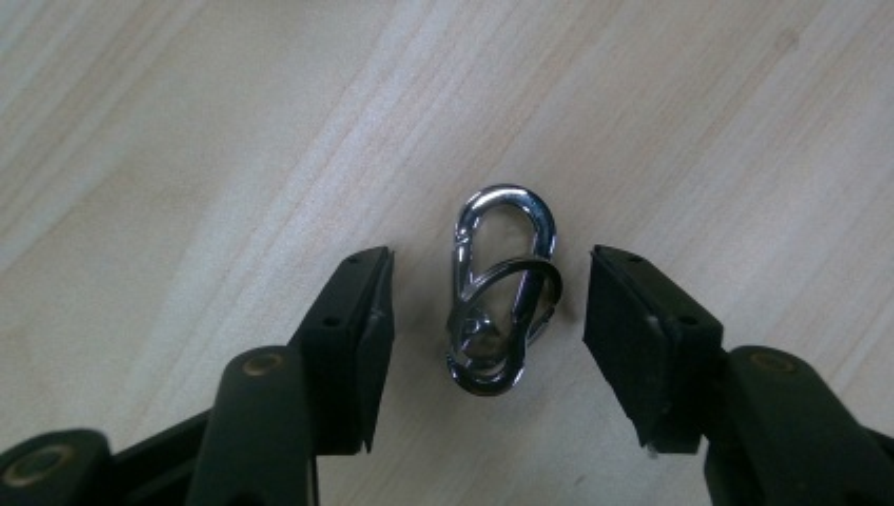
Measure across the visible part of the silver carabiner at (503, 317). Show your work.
True size ≈ 4.6 cm
Opposite edges: (498, 392), (513, 186)
Apparent size = sqrt((513 - 498)^2 + (392 - 186)^2) = 207 px
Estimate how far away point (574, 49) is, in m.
0.11
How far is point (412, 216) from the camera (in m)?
0.11
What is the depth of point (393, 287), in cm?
11.0
